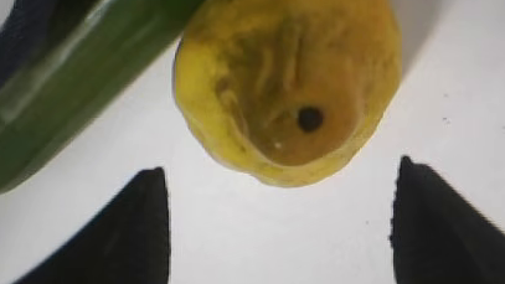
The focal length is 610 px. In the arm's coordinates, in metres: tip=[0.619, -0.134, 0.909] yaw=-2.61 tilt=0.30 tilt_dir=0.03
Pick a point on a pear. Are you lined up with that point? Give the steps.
Pear: pixel (290, 66)
Spot straight below the gripper: (313, 137)
Error right in the picture ~ -0.008 m
Error up in the picture ~ 0.016 m
Picture right, in the arm's axes = (cos(yaw), sin(yaw)) = (cos(-2.61), sin(-2.61)) = (-0.862, -0.507)
Picture up, in the arm's axes = (-sin(yaw), cos(yaw)) = (0.507, -0.862)
Move = error right * picture right + error up * picture up = -0.008 * (-0.862, -0.507) + 0.016 * (0.507, -0.862) = (0.015, -0.010) m
Target = tip + move = (0.619, -0.134) + (0.015, -0.010) = (0.634, -0.144) m
Length of the move = sqrt(0.015**2 + (-0.010)**2) = 0.018 m
Lined up (within 0.02 m)? 0.018 < 0.02, so yes
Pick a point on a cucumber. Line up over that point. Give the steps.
Cucumber: pixel (114, 11)
Spot straight below the gripper: (313, 137)
Error right in the picture ~ -0.071 m
Error up in the picture ~ 0.024 m
Picture right, in the arm's axes = (cos(yaw), sin(yaw)) = (cos(-2.61), sin(-2.61)) = (-0.862, -0.507)
Picture up, in the arm's axes = (-sin(yaw), cos(yaw)) = (0.507, -0.862)
Move = error right * picture right + error up * picture up = -0.071 * (-0.862, -0.507) + 0.024 * (0.507, -0.862) = (0.073, 0.015) m
Target = tip + move = (0.619, -0.134) + (0.073, 0.015) = (0.692, -0.119) m
Length of the move = sqrt(0.073**2 + 0.015**2) = 0.075 m
Lined up to begin with (within 0.02 m)? 0.075 >= 0.02, so no
